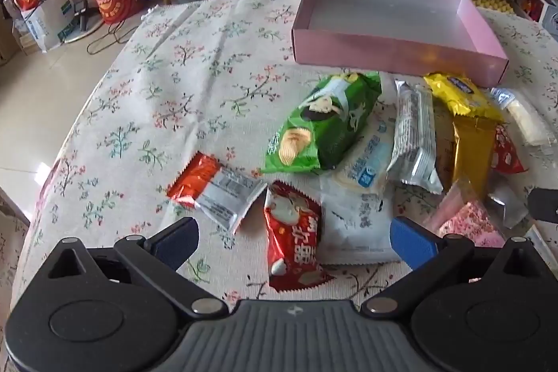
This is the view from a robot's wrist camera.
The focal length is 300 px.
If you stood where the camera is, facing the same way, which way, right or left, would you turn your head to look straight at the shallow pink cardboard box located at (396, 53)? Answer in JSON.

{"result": "right"}

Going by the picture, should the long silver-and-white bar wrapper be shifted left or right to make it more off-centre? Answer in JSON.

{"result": "right"}

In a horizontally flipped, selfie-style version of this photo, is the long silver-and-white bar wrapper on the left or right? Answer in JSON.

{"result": "left"}

